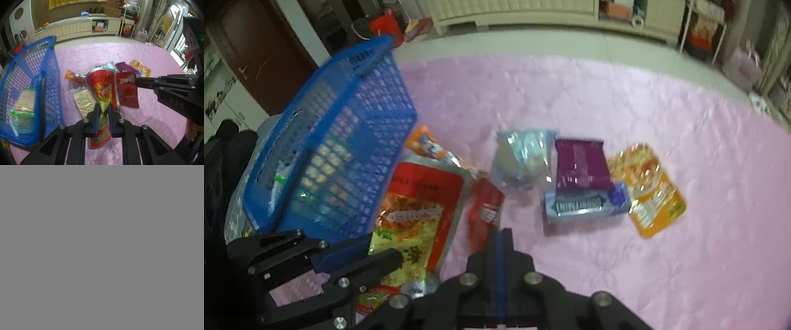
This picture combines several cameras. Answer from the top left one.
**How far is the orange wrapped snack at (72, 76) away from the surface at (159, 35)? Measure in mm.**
Roughly 2829 mm in a straight line.

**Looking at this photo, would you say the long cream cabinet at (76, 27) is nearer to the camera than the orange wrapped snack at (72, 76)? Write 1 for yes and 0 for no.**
0

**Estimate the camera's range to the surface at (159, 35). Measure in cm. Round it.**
It's roughly 161 cm from the lens.

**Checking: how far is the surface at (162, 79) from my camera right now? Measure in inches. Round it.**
Close to 4 in.

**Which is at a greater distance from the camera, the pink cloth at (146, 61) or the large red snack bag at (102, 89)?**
The pink cloth is more distant.

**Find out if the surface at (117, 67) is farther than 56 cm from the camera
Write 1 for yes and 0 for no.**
0

